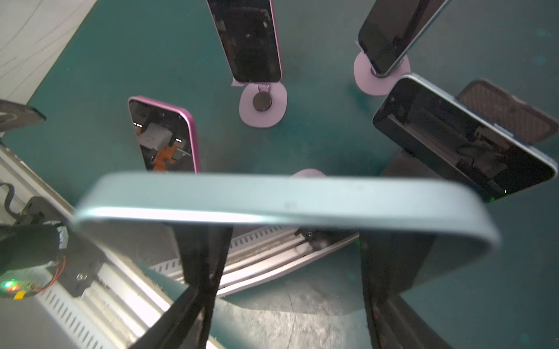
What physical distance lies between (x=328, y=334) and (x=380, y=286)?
0.245 m

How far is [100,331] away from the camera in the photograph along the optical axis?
29.8 centimetres

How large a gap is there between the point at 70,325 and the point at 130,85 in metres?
0.394

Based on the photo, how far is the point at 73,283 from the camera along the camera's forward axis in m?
0.314

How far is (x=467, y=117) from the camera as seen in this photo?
17.5 centimetres

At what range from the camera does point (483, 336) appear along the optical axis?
0.745ft

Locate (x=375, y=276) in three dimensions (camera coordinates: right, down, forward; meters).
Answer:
(0.030, 0.036, 0.069)

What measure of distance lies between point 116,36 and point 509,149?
66.6 cm

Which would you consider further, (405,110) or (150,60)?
(150,60)

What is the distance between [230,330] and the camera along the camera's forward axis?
0.895ft

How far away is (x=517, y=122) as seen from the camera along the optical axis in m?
0.161

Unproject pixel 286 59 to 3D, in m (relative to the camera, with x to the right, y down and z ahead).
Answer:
(-0.005, -0.179, 0.343)

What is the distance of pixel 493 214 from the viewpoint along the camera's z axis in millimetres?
250

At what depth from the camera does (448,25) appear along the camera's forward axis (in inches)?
12.13

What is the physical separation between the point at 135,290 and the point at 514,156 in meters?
0.492

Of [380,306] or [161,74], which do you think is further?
[161,74]

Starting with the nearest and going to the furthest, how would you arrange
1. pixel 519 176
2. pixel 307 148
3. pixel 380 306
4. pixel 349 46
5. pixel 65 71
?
pixel 380 306
pixel 519 176
pixel 307 148
pixel 349 46
pixel 65 71
